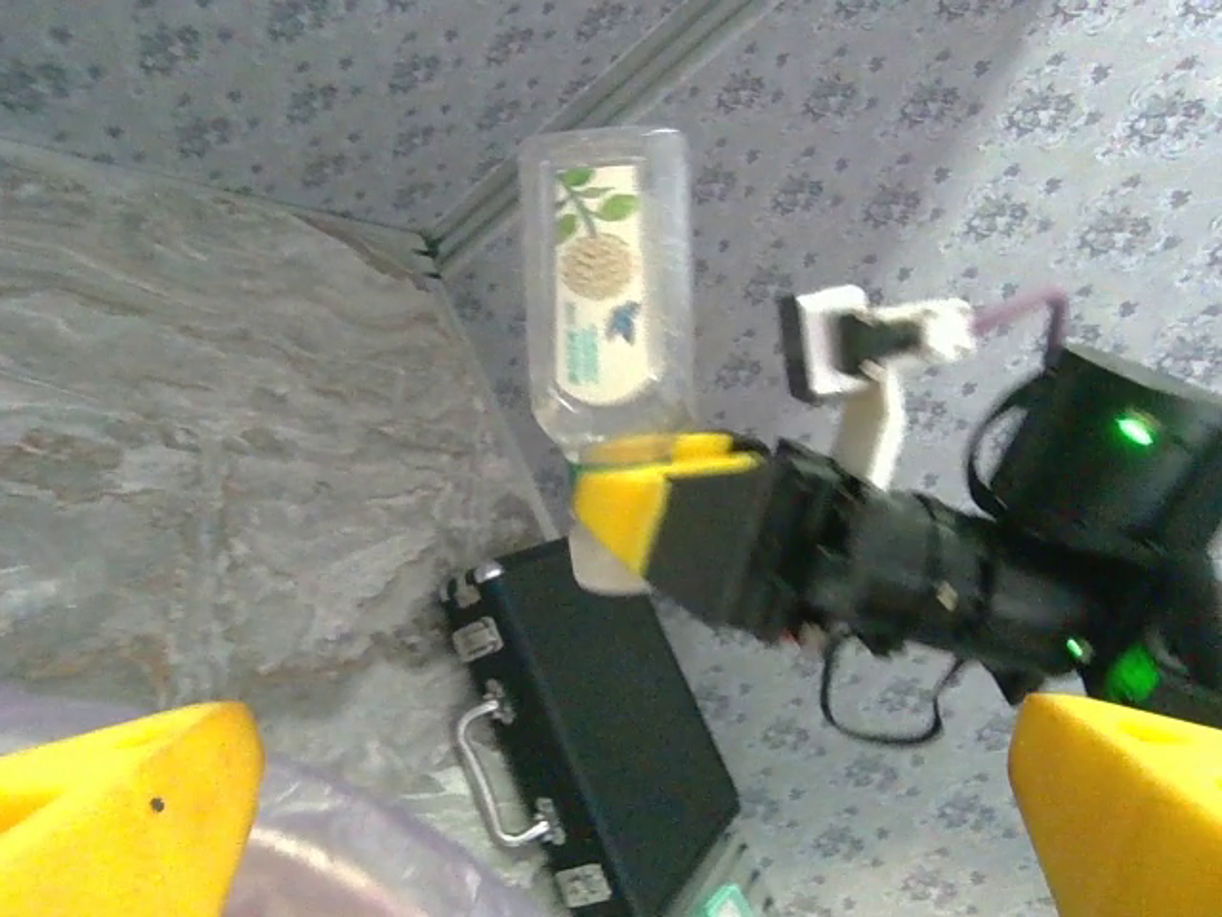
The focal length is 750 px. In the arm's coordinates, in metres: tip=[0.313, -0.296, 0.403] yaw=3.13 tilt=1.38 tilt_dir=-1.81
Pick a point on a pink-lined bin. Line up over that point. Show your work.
Pink-lined bin: pixel (365, 860)
Where the gripper would land: (265, 883)
Gap right in the picture ≈ 0.015 m
Gap up in the picture ≈ 0.006 m
Picture right, in the arm's axes = (cos(yaw), sin(yaw)) = (cos(3.13), sin(3.13)) = (-1.000, 0.012)
Picture up, in the arm's axes = (-sin(yaw), cos(yaw)) = (-0.012, -1.000)
Move = gap right × picture right + gap up × picture up = 0.015 × (-1.000, 0.012) + 0.006 × (-0.012, -1.000) = (-0.015, -0.006) m
New position = tip + move = (0.313, -0.296) + (-0.015, -0.006) = (0.298, -0.302) m
Length of the move = √((-0.015)² + (-0.006)²) = 0.016 m
Lined up already (within 0.02 m)? 0.016 < 0.02, so yes
